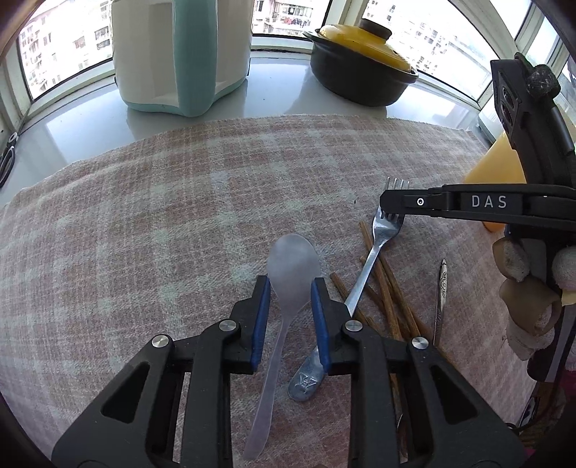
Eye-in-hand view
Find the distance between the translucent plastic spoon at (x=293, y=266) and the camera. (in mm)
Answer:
138 millimetres
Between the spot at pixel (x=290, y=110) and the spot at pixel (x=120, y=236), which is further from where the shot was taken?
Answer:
The spot at pixel (x=290, y=110)
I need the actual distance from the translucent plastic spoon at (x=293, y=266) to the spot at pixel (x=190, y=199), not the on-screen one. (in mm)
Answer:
86 millimetres
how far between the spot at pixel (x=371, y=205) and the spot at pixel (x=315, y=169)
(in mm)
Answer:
56 millimetres
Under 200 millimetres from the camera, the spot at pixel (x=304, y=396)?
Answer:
Yes
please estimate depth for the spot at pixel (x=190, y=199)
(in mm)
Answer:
145 millimetres
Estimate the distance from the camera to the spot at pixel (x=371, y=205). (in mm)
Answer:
177 millimetres
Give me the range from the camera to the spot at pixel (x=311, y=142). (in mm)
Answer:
199 millimetres
